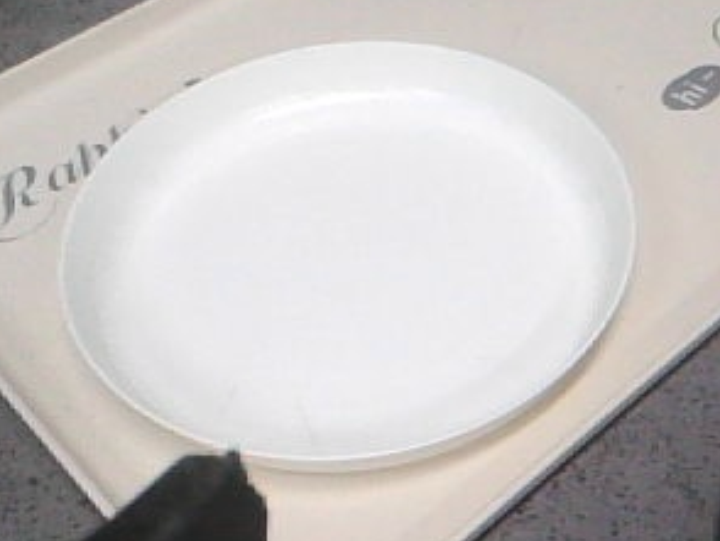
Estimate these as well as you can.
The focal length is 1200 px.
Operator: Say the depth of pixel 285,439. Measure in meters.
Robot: The camera is 0.356m from pixel 285,439.
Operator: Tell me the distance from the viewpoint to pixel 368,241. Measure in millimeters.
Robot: I'd say 408mm.
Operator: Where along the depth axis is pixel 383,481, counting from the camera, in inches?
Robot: 13.6in or so.
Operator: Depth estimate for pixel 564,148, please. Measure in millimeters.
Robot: 414mm.
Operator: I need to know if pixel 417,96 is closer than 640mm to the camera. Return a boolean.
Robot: True
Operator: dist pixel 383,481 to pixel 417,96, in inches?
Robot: 6.4in
